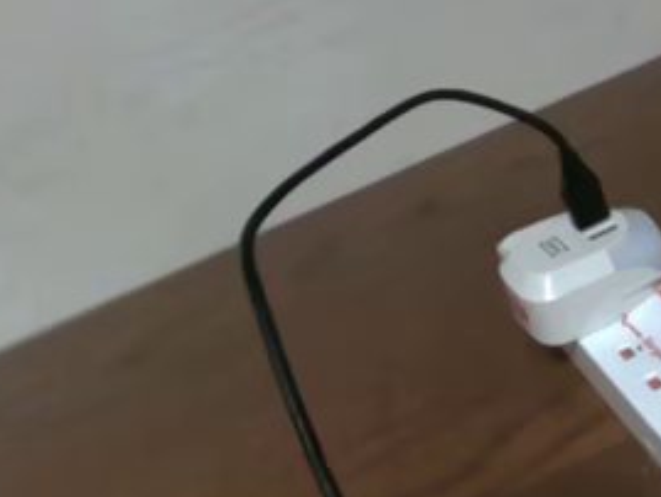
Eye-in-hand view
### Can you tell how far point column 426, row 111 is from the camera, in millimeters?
623 mm.

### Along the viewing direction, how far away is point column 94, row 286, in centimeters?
63.4 cm.

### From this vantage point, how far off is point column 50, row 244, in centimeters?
61.4 cm.

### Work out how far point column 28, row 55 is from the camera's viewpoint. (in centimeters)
55.9 cm.

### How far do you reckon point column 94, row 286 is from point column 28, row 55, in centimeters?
18.0 cm.

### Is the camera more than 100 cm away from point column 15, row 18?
Nope.

